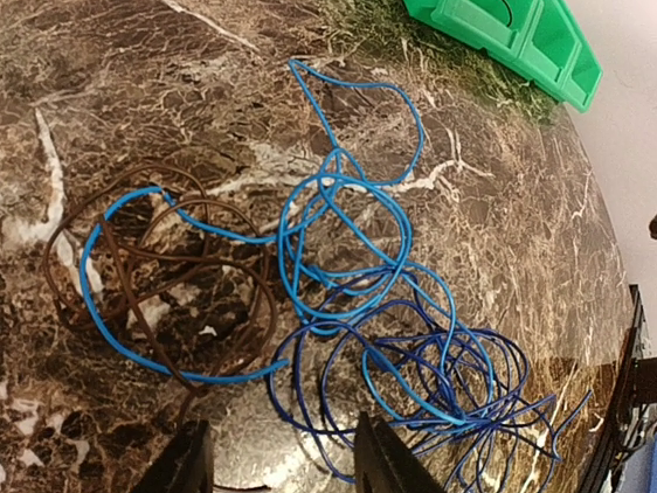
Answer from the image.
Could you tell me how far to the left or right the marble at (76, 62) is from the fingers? left 8.1 cm
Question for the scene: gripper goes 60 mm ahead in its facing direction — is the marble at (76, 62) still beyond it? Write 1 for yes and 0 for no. 1
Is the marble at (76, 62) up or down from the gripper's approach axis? up
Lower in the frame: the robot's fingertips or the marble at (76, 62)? the robot's fingertips
